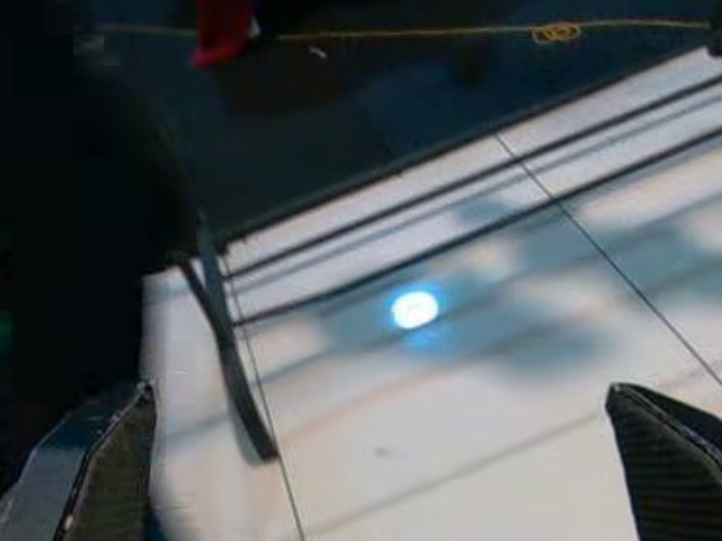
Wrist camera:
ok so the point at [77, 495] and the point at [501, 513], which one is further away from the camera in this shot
The point at [501, 513]
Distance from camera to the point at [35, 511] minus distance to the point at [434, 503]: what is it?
-0.810 metres
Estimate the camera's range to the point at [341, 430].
0.983 metres
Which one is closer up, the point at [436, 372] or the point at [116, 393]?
The point at [116, 393]
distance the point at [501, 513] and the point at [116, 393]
0.819 metres
